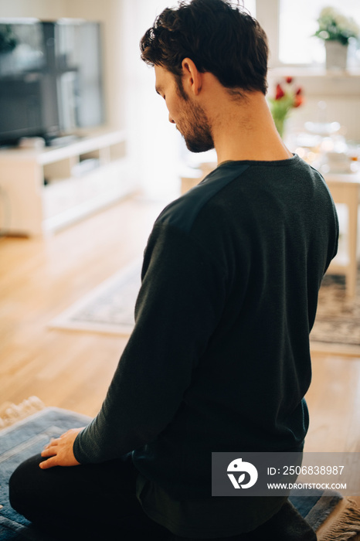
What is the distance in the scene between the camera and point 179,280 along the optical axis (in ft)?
2.90

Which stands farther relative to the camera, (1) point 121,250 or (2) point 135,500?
(1) point 121,250

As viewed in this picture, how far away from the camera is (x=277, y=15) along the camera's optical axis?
521 cm

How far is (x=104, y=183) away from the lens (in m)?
4.94

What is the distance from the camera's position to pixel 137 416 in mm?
983

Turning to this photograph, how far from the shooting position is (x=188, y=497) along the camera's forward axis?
1.03m

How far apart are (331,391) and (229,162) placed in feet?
4.65

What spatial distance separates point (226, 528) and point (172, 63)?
0.77m

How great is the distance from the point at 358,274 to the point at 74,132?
9.16 ft

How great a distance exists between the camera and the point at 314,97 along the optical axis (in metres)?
5.30

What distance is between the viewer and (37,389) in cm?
216

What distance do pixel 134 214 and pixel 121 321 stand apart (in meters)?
2.15

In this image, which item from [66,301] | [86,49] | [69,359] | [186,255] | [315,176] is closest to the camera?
[186,255]

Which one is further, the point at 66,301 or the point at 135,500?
the point at 66,301

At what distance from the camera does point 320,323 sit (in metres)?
2.73

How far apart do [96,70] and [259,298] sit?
4.71 m

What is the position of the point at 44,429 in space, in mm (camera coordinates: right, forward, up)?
(-419, 1914, -491)

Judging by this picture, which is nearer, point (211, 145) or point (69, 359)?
point (211, 145)

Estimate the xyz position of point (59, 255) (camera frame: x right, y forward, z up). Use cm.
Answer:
(-73, 374, 9)

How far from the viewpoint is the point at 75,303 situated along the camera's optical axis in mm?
2971

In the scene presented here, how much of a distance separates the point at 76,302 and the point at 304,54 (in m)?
3.50

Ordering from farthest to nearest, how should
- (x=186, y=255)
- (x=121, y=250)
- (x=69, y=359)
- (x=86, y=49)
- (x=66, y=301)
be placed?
(x=86, y=49)
(x=121, y=250)
(x=66, y=301)
(x=69, y=359)
(x=186, y=255)

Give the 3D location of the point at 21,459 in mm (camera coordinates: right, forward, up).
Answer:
(-452, 1762, -538)
